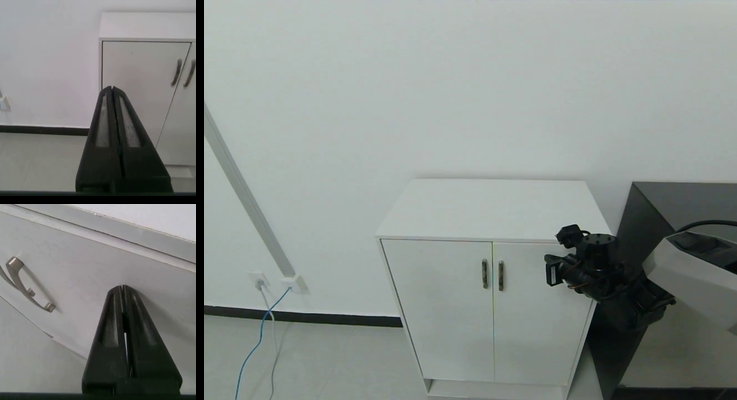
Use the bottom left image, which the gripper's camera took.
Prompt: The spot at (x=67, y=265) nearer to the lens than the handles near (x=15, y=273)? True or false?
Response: True

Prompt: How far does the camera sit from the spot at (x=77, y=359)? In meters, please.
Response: 0.921 meters

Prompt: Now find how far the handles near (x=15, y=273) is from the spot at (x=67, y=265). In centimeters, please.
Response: 7.4 centimeters

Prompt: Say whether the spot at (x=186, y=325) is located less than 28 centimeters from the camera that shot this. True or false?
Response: True

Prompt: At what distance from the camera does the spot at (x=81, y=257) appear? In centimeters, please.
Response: 13.8 centimeters

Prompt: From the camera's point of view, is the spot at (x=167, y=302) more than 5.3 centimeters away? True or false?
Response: True

